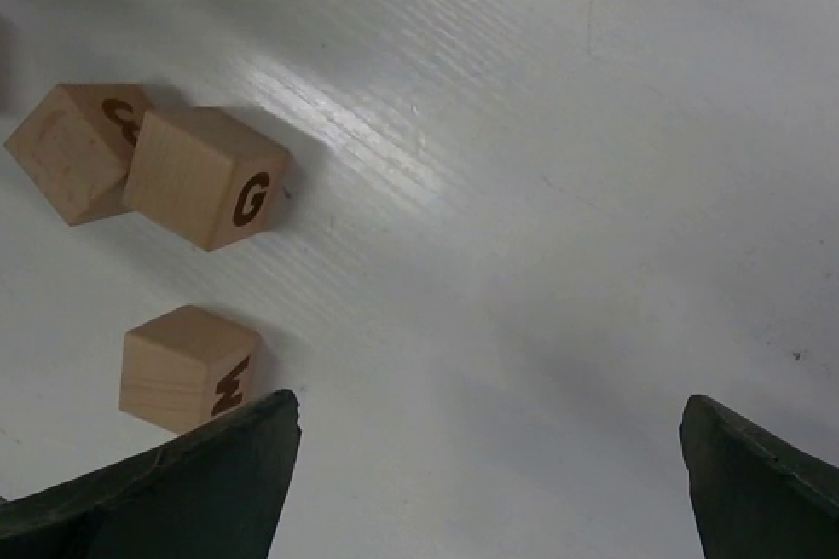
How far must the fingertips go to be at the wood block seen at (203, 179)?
~10 centimeters
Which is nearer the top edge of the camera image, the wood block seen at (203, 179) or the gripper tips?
the wood block seen at (203, 179)
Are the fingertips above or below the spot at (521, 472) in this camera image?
above
